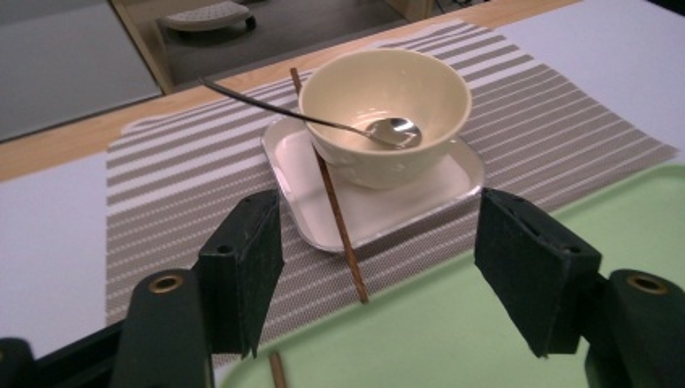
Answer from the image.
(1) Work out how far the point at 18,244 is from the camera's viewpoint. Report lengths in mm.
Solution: Looks like 275 mm.
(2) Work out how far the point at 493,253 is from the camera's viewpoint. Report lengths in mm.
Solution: Looks like 91 mm.
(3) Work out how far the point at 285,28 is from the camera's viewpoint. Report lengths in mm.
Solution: Looks like 1668 mm.
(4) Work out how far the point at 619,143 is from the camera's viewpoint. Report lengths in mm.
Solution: Looks like 296 mm.
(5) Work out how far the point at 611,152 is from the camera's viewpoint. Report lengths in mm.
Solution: Looks like 290 mm.
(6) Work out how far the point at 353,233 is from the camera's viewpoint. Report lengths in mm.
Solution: Looks like 257 mm.
